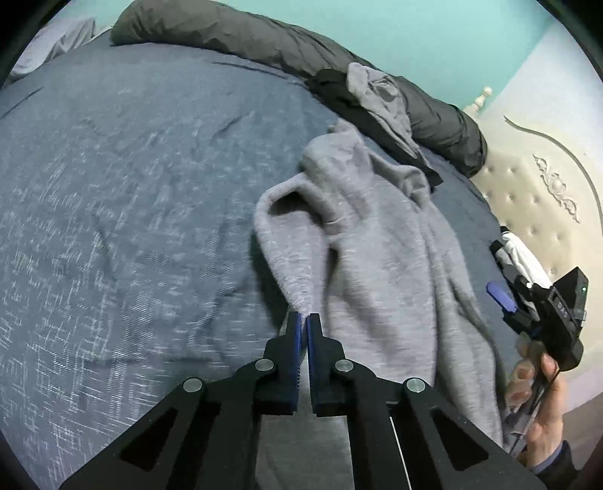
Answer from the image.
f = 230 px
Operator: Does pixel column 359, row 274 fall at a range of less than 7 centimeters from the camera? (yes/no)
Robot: No
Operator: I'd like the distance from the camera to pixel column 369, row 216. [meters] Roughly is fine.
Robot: I'd say 0.24 meters.
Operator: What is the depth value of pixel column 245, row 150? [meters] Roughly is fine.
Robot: Close to 0.27 meters.
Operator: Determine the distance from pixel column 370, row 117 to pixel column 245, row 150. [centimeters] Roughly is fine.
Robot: 48 centimeters or so.
